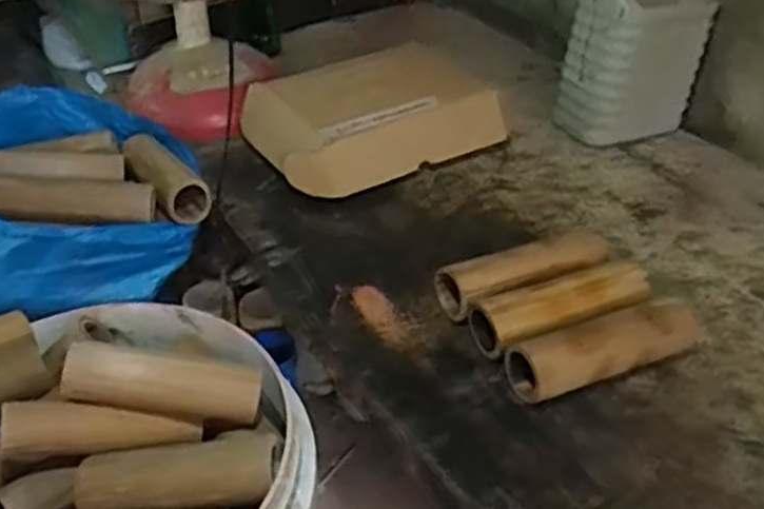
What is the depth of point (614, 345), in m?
0.699
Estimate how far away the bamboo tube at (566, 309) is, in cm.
76.8
